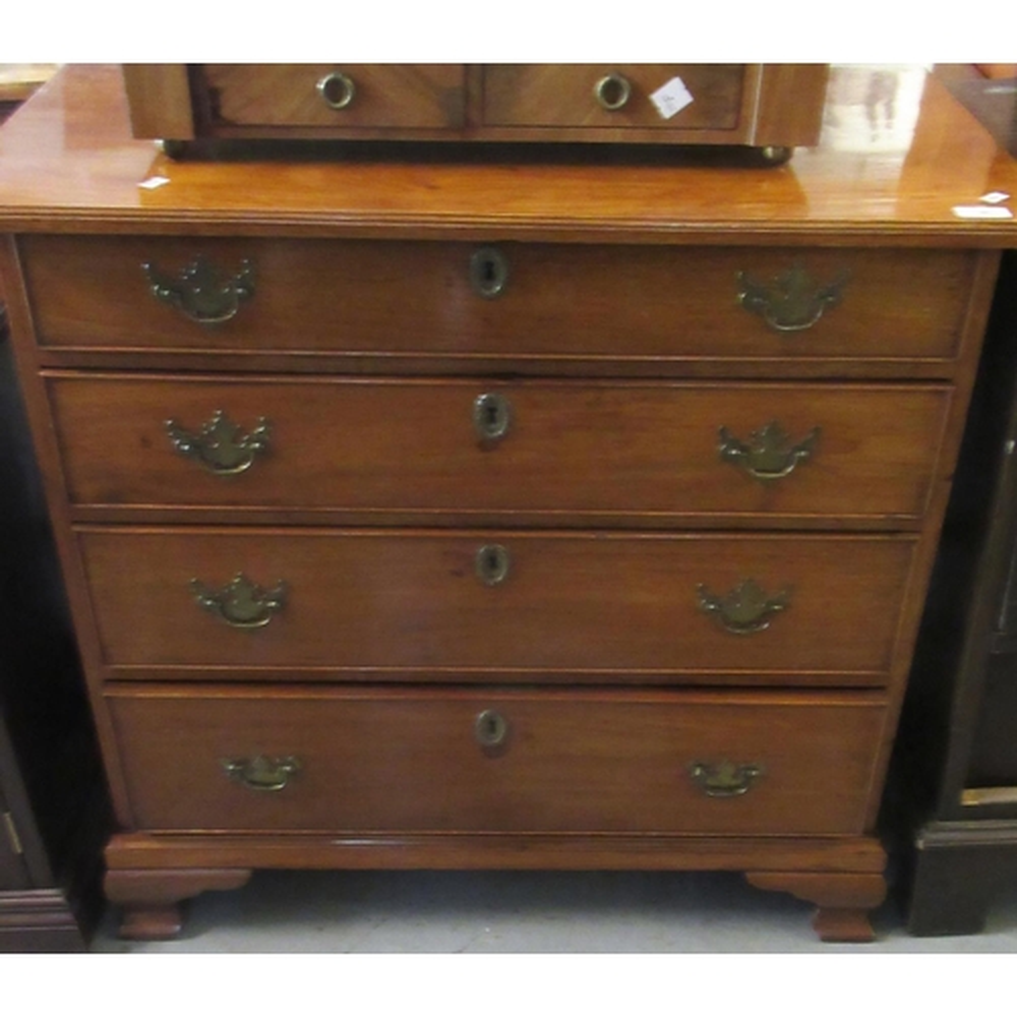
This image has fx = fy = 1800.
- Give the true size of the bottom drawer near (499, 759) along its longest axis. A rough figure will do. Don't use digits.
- eighty centimetres
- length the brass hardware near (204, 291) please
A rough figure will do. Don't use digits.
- nine centimetres
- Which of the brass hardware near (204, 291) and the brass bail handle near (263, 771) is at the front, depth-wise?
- the brass hardware
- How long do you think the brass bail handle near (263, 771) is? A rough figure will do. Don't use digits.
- eight centimetres
